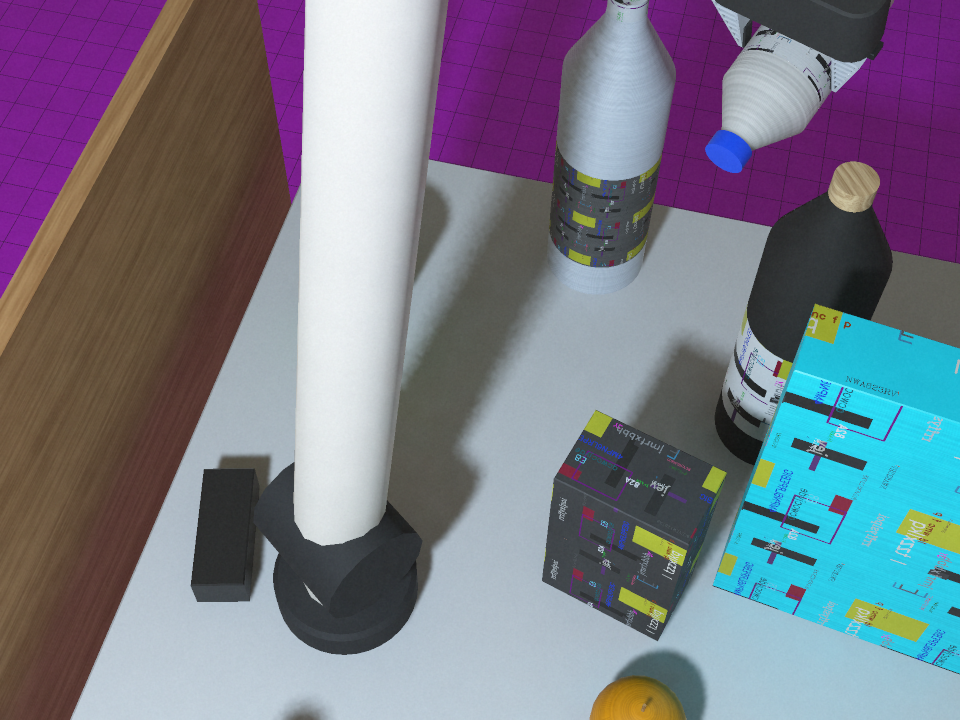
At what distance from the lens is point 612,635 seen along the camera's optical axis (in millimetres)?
1022

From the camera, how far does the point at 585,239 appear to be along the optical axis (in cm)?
113.9

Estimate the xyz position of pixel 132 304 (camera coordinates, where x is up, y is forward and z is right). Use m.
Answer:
(0.044, 1.055, -0.275)

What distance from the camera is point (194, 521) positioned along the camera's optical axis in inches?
42.20

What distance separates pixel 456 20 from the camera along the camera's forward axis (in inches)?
99.74

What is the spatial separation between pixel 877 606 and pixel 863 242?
0.273 m

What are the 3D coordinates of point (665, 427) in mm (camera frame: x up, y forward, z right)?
(-57, 1124, 157)

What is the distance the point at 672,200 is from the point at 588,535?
1430mm

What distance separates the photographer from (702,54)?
8.166ft

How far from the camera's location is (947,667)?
1.005 metres

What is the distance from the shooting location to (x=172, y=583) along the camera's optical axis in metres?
1.042

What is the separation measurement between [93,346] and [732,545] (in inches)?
19.61

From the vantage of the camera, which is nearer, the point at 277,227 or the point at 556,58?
the point at 277,227

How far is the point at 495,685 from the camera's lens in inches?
39.34

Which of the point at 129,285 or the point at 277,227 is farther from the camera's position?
the point at 277,227

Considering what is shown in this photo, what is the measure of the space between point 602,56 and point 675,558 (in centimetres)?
37.3

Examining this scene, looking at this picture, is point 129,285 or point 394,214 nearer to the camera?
point 394,214
